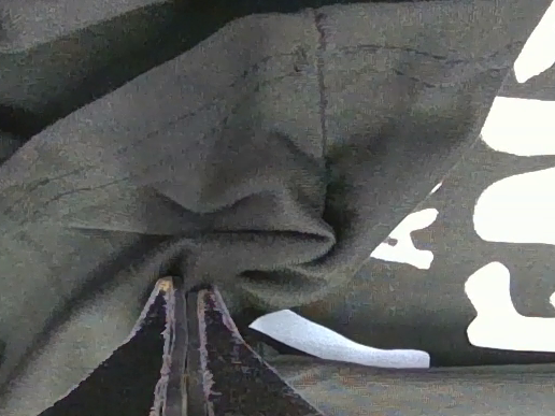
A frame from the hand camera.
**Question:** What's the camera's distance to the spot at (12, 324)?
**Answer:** About 16.2 cm.

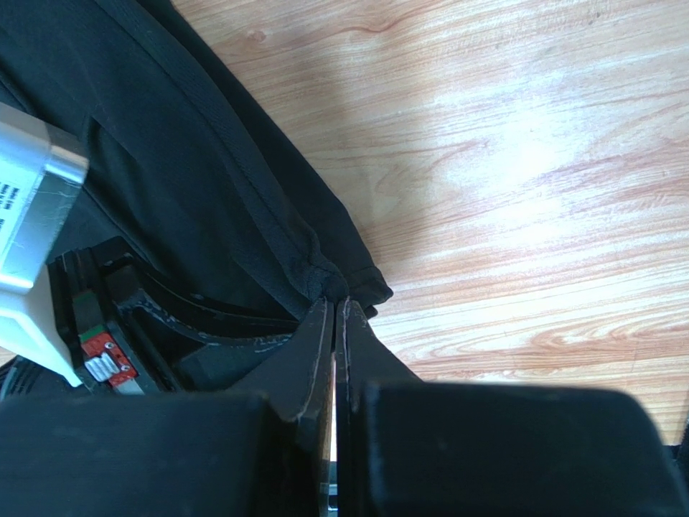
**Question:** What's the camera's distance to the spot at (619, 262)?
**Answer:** About 23.1 cm.

